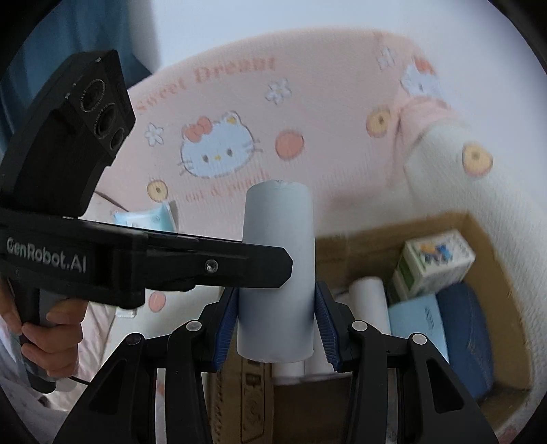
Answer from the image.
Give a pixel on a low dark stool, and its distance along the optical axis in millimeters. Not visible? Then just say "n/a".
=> n/a
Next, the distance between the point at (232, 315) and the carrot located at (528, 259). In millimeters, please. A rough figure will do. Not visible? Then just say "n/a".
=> n/a
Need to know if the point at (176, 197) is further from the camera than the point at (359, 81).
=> Yes.
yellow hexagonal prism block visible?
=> No.
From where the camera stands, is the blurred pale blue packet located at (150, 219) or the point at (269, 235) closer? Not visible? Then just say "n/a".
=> The point at (269, 235).
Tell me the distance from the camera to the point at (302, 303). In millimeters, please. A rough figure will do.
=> 107mm.
